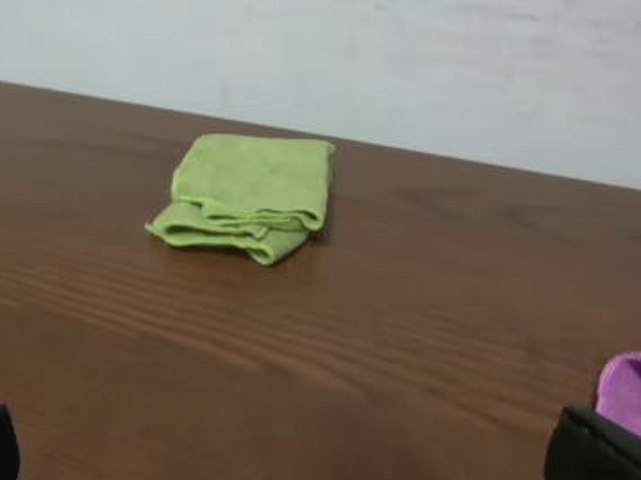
The gap from the gripper tips to the green cloth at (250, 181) is around 364 millimeters.
